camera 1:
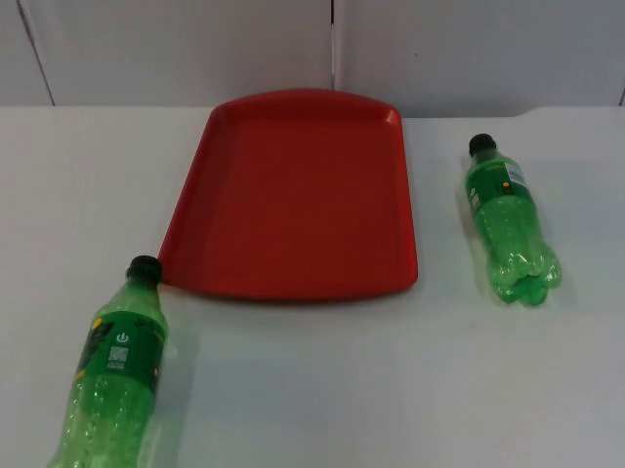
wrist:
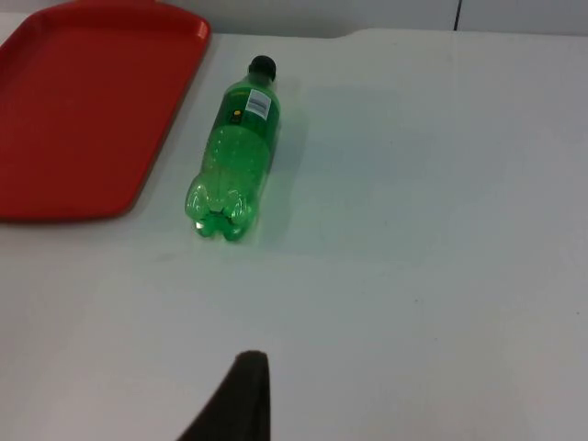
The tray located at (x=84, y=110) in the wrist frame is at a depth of 638mm.
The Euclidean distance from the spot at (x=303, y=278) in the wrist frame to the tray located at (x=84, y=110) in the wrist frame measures 343mm.
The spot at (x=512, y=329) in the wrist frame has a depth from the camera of 441mm.
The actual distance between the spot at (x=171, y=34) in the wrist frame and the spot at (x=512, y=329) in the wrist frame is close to 551mm.
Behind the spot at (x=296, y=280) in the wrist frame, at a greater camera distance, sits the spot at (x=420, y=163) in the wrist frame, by 88mm.
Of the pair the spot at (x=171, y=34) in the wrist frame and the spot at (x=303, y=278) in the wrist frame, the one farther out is the spot at (x=171, y=34) in the wrist frame.
